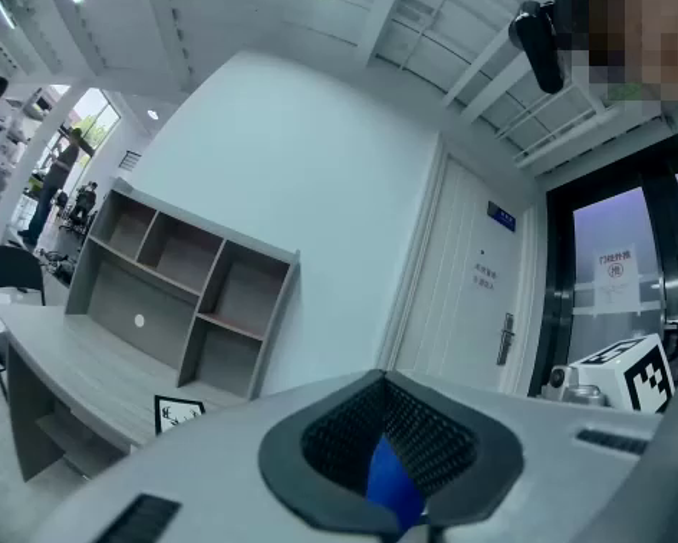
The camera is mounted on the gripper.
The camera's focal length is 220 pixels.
real distance the point at 417,367 to the point at 186,214 = 1.281 m
farthest of the point at 186,214 and the point at 480,276 = The point at 480,276
nearer item, the point at 260,298 vs the point at 582,237 = The point at 260,298
sensor-to-point at 322,186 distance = 0.996 m
the point at 474,318 depth estimate = 1.084 m
depth of the point at 417,367 = 0.986 m
